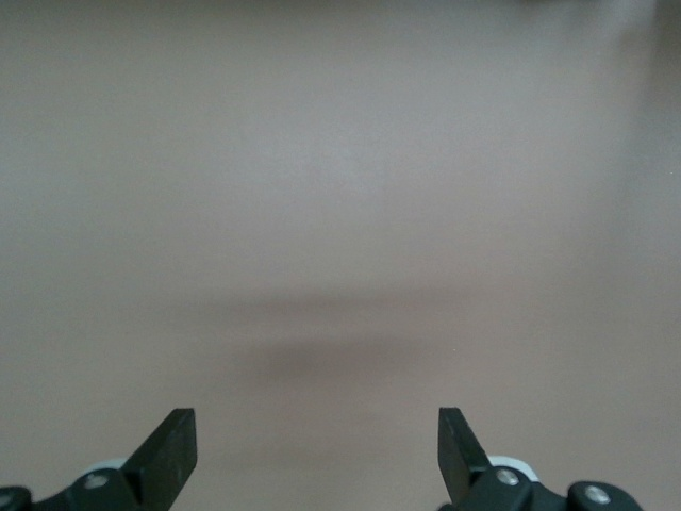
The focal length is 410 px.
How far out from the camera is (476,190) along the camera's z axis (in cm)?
57.1

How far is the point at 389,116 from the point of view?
0.555 m

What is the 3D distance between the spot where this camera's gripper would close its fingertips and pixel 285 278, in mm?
418

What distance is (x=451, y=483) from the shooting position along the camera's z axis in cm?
12.9

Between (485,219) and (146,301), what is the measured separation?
487 millimetres

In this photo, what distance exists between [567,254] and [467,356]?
20.3cm

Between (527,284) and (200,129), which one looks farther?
(527,284)

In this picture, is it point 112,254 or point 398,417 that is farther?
point 398,417

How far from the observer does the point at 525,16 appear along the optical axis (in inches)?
21.55

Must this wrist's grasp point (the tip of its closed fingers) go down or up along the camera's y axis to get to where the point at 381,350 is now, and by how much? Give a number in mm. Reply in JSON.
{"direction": "down", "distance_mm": 67}

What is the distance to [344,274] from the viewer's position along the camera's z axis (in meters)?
0.577

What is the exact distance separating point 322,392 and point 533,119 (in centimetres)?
48.2

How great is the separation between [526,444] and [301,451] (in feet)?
1.102

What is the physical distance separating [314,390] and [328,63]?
17.76 inches

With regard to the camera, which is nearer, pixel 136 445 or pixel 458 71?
pixel 458 71

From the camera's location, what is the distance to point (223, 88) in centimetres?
54.3

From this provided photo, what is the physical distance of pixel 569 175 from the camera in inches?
22.57

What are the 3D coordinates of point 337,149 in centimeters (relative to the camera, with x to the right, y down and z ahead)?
(-0.8, -14.9, 55.8)

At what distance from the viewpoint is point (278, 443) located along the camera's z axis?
1.967ft

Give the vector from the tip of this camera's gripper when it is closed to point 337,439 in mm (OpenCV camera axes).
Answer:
(2, 200, 438)

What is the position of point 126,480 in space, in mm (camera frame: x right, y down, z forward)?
(-59, 59, 110)

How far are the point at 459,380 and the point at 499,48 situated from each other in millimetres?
465

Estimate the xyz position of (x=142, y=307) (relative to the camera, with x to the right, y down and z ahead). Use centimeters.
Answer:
(-28.1, 6.5, 57.1)

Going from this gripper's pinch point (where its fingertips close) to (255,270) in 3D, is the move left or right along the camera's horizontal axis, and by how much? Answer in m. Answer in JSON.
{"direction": "left", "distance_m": 0.111}

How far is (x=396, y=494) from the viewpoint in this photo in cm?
61.5
